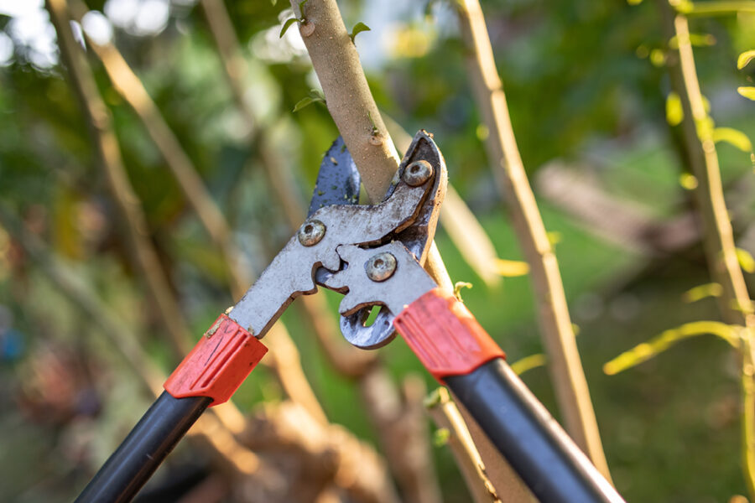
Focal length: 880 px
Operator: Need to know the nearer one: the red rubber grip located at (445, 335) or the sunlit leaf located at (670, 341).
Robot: The red rubber grip sits closer.
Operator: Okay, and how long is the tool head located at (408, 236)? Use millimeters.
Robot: Around 115 millimeters long.
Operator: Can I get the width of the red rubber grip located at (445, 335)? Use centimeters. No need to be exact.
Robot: Best guess: 5 centimeters.
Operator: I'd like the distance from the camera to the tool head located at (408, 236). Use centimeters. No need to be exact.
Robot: Its depth is about 47 centimeters.
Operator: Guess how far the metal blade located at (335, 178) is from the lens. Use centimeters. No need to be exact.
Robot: Looks like 52 centimeters.
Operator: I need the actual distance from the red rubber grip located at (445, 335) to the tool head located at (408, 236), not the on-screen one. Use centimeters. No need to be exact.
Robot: The distance is about 8 centimeters.
